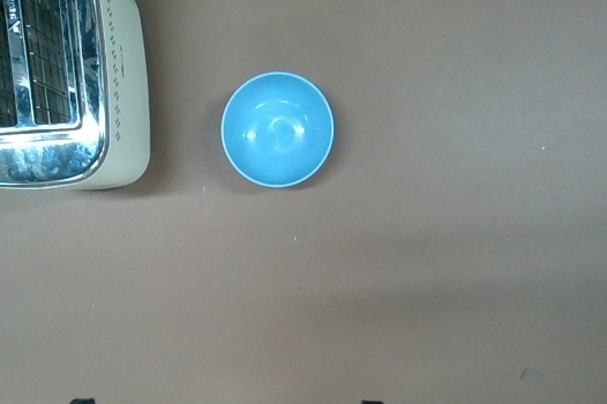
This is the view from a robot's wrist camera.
### Would the blue bowl make it through a 34 centimeters-wide passage? Answer yes or no.
yes

### From the camera, how far is the blue bowl (centimetres)?
57 centimeters

